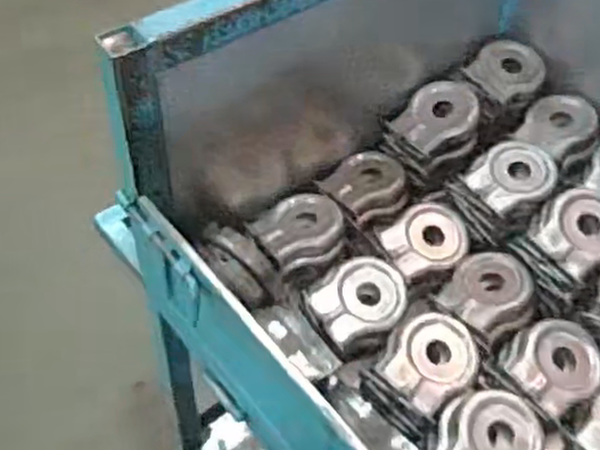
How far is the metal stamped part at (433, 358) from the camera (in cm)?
85.6
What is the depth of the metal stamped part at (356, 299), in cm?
90.8
